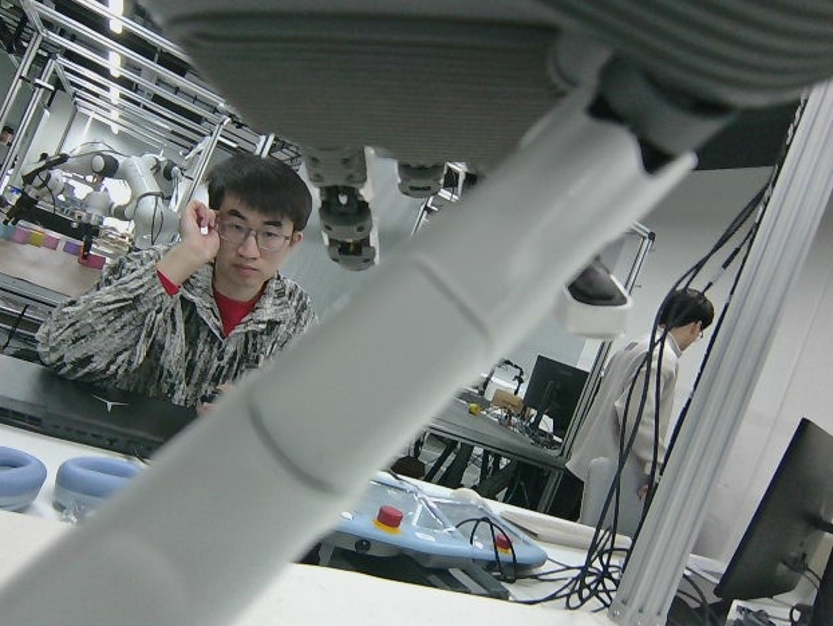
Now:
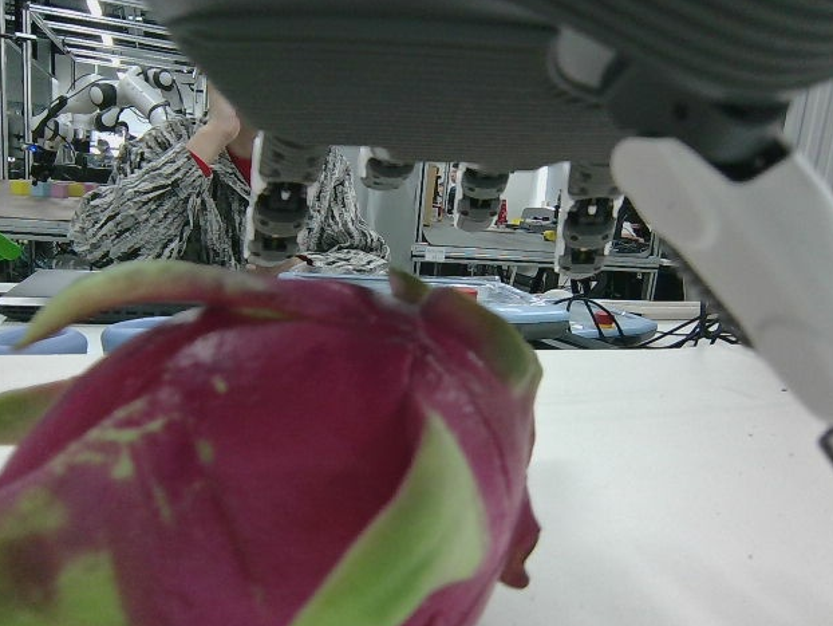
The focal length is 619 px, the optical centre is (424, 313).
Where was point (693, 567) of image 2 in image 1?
out of view
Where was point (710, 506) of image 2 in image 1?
out of view
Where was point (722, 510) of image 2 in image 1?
out of view
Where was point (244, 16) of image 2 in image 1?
on the gripper
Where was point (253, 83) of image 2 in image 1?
on the gripper
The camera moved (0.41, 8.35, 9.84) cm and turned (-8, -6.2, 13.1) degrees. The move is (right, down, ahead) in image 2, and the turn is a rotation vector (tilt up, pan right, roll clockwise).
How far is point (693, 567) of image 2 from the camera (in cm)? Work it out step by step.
In image 1: out of view, so can't triangulate
Depth by eye ≈ 23.2 cm
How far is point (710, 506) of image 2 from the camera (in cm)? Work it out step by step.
In image 1: out of view, so can't triangulate
Depth by eye ≈ 28.3 cm
